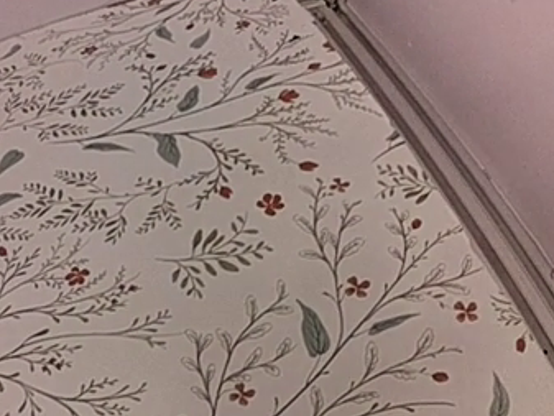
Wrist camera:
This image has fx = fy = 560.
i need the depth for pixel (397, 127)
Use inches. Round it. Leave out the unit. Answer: 16
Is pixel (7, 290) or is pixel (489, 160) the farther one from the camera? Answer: pixel (489, 160)
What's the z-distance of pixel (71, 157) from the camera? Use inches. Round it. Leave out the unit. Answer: 15
